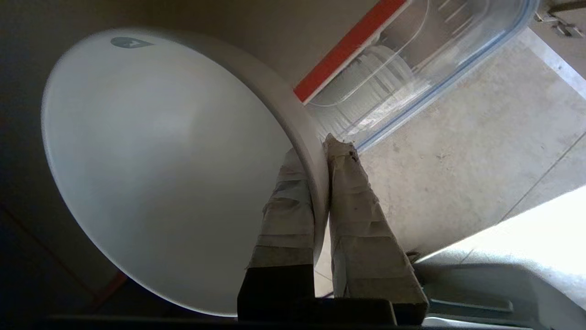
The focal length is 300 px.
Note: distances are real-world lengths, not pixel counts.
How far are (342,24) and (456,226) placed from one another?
0.669m

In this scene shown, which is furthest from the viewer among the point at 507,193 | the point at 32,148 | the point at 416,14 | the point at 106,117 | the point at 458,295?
the point at 507,193

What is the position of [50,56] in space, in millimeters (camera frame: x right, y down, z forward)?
(-201, -91, 240)

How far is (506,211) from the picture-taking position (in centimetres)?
62.7

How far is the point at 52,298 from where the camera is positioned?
35.6cm

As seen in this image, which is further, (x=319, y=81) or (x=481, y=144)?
(x=481, y=144)

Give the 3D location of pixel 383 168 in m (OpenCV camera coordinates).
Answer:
(0.213, 0.004, 0.697)

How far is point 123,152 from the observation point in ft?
0.516

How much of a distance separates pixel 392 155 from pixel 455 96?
0.177 m

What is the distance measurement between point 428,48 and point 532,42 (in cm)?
34.5

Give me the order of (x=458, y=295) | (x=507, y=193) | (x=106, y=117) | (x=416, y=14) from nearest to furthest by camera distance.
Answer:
(x=106, y=117), (x=416, y=14), (x=458, y=295), (x=507, y=193)

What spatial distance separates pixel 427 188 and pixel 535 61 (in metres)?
0.312

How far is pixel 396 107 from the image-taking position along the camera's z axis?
0.345 metres

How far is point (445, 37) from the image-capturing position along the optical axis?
1.001ft

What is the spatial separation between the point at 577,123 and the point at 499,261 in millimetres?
334

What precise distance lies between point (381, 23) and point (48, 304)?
0.471 m

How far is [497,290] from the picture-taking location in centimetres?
57.1

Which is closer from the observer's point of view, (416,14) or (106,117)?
(106,117)

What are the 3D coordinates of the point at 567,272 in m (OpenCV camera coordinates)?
(0.591, 0.227, 0.623)

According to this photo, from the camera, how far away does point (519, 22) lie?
0.272 metres

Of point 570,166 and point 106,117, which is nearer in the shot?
point 106,117

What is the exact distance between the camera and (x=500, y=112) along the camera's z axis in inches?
22.29

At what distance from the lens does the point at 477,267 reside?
0.680 m
